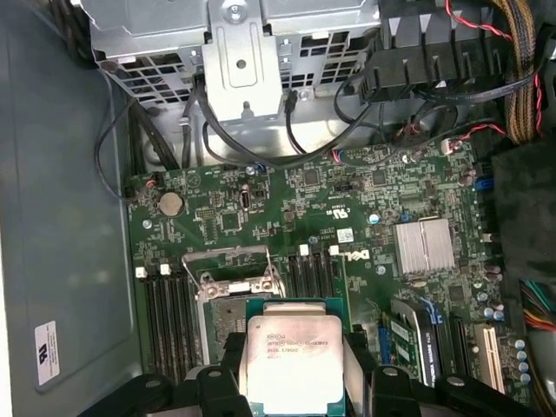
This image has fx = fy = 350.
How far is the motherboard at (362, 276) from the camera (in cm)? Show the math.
Physical size ~ 30.6 cm
Opposite edges: (135, 283), (499, 273)
Size in the image = sqrt((499 - 135)**2 + (283 - 273)**2) = 364 px
Depth = focal length * physical size / size in the image = 350 * 30.6 / 364 = 29.4 cm
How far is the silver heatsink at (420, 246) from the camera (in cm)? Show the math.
Physical size ~ 4.6 cm
Opposite edges: (397, 250), (451, 242)
Size in the image = sqrt((451 - 397)**2 + (250 - 242)**2) = 55 px
Depth = focal length * physical size / size in the image = 350 * 4.6 / 55 = 29.3 cm
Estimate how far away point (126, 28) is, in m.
0.223
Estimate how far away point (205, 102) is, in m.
0.231
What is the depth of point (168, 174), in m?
0.301
